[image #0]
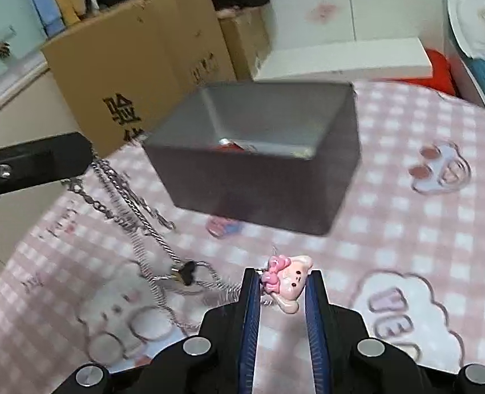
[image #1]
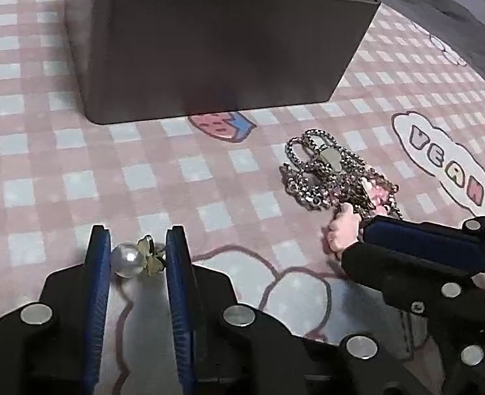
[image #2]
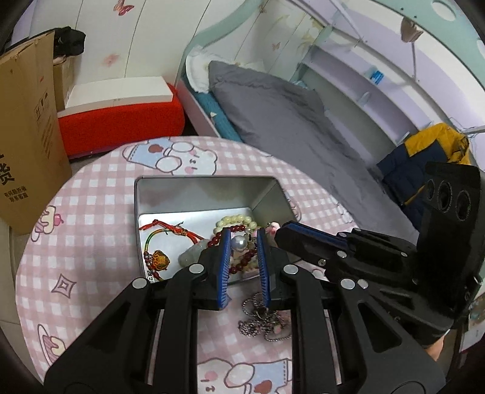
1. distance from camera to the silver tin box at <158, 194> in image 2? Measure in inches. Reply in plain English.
The silver tin box at <158, 194> in image 2 sits 6.2 in from the camera.
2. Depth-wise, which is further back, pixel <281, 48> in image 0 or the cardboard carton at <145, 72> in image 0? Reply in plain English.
From the camera's viewpoint, the farther of pixel <281, 48> in image 0 and the cardboard carton at <145, 72> in image 0 is pixel <281, 48> in image 0.
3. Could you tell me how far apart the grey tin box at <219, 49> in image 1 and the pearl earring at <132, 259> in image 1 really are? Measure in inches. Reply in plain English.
The estimated distance from the pearl earring at <132, 259> in image 1 to the grey tin box at <219, 49> in image 1 is 3.6 in.
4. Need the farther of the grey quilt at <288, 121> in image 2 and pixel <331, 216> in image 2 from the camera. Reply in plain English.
Depth comparison of the grey quilt at <288, 121> in image 2 and pixel <331, 216> in image 2: the farther is the grey quilt at <288, 121> in image 2.
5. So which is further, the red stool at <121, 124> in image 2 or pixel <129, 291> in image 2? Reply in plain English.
Ranking the red stool at <121, 124> in image 2 and pixel <129, 291> in image 2 by depth, the farther comes out as the red stool at <121, 124> in image 2.
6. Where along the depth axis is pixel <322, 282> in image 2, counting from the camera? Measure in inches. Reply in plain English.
From the look of it, pixel <322, 282> in image 2 is 2.8 in from the camera.
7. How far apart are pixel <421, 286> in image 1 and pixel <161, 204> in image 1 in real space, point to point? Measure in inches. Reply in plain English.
Pixel <421, 286> in image 1 and pixel <161, 204> in image 1 sit about 4.0 in from each other.
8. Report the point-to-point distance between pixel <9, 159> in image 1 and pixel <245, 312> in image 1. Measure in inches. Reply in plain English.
The segment joining pixel <9, 159> in image 1 and pixel <245, 312> in image 1 has a length of 4.4 in.
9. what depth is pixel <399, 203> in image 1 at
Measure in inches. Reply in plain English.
Pixel <399, 203> in image 1 sits 7.8 in from the camera.
